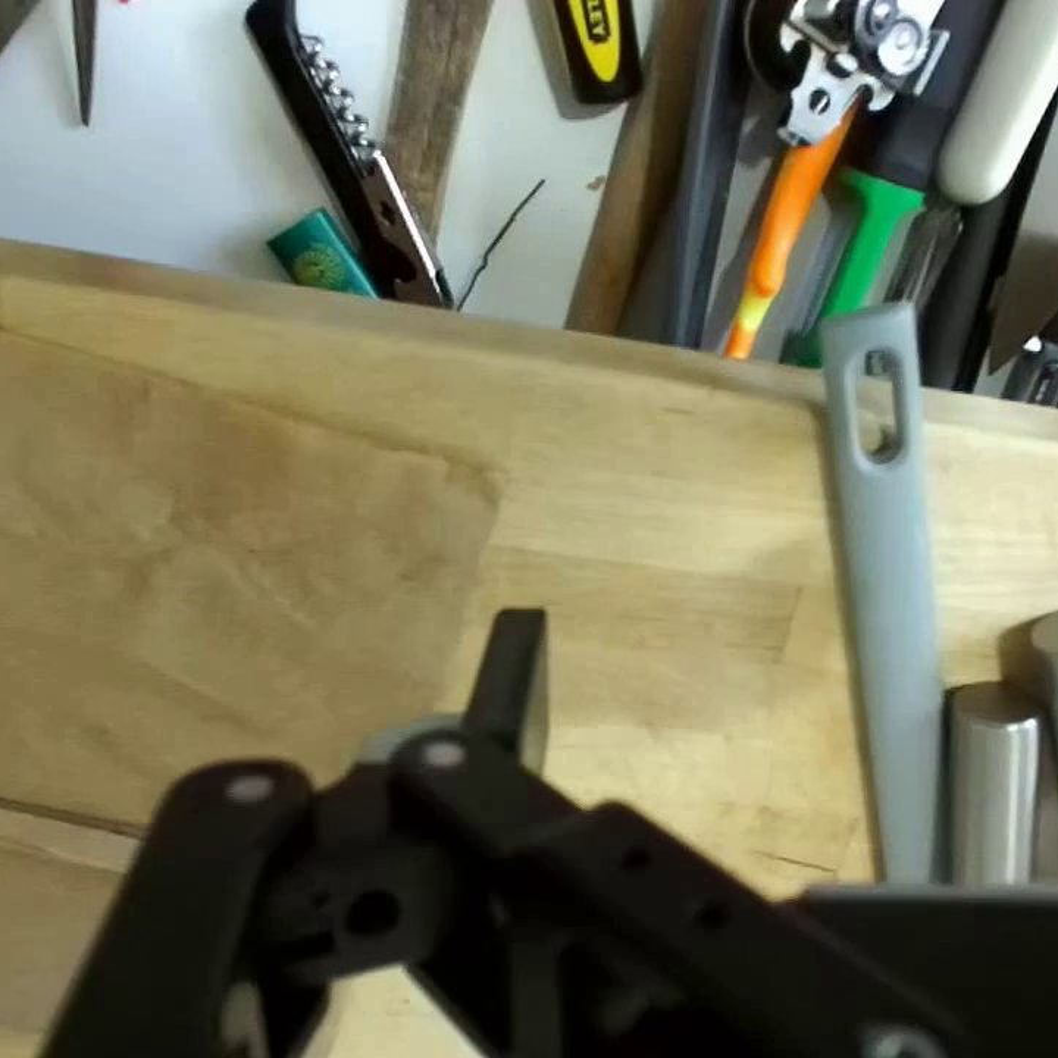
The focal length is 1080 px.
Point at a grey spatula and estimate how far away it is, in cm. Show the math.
Location: (889, 588)
Opposite edges: (842, 598), (935, 592)
Apparent size = sqrt((935 - 842)**2 + (598 - 592)**2) = 93 px
Physical size ~ 2.1 cm
Distance from the camera = focal length * physical size / apparent size = 1080 * 2.1 / 93 = 24.4 cm
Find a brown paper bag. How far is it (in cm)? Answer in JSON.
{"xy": [77, 560], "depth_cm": 24.0}
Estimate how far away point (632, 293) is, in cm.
40.3
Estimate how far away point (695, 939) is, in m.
0.082
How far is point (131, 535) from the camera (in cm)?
23.7
